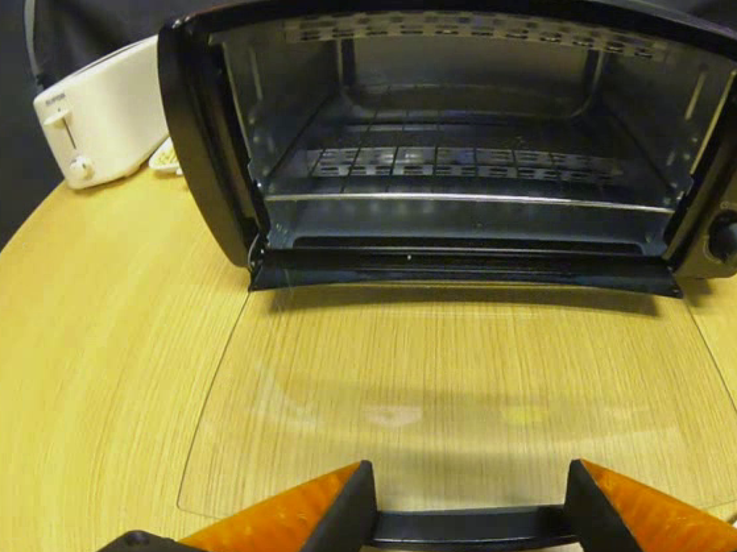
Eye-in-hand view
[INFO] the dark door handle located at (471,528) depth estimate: 13cm.
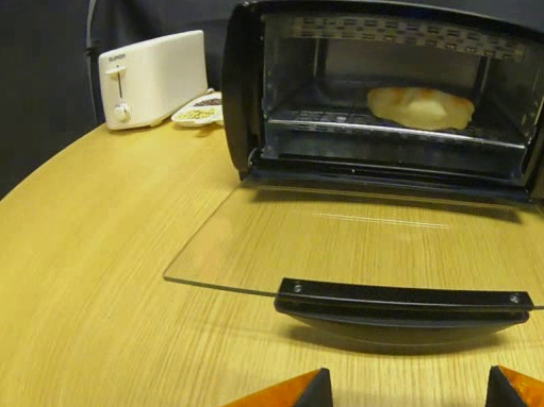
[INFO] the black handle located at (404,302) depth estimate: 15cm.
